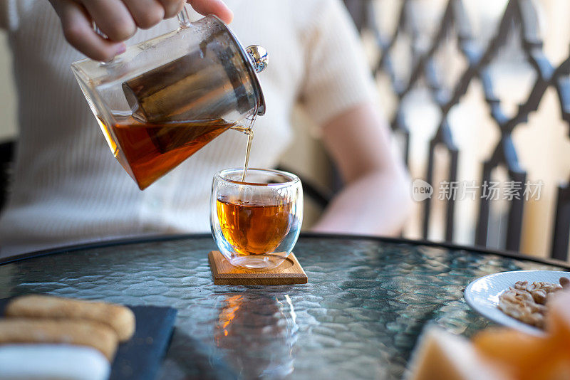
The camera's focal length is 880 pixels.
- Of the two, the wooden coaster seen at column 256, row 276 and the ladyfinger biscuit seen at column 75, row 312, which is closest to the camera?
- Looks like the ladyfinger biscuit.
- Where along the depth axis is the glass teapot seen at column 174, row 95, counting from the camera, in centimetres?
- 66 centimetres.
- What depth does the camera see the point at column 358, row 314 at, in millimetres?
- That's 659 millimetres.
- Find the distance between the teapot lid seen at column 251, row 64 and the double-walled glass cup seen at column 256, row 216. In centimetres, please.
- It's about 14 centimetres.
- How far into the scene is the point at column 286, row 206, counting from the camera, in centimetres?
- The camera is 74 centimetres from the point at column 286, row 206.
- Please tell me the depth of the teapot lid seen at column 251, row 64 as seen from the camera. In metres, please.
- Roughly 0.66 metres from the viewpoint.
